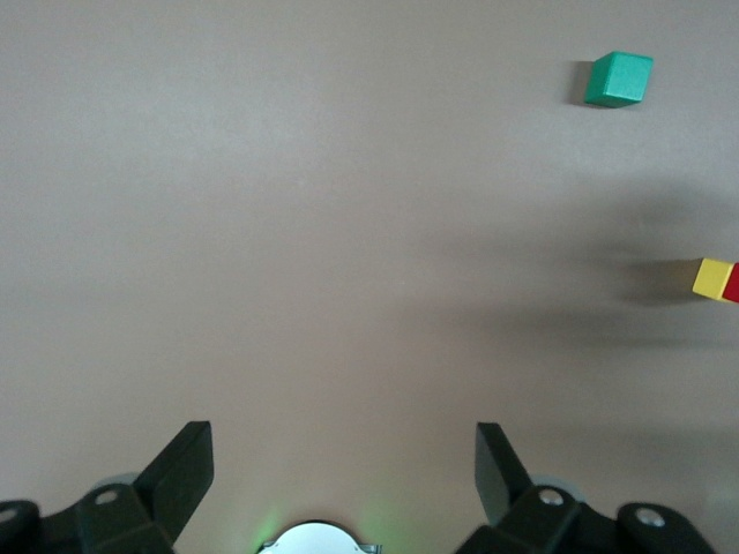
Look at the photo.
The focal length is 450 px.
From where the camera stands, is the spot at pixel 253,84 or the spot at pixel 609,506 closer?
That's the spot at pixel 253,84.

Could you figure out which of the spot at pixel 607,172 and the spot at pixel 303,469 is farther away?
The spot at pixel 303,469 is further away.

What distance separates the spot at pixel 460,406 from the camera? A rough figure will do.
I'd say 67 cm.

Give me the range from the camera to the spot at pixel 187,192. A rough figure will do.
Estimated at 59 cm.

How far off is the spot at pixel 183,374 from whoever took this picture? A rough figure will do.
65 cm, roughly.

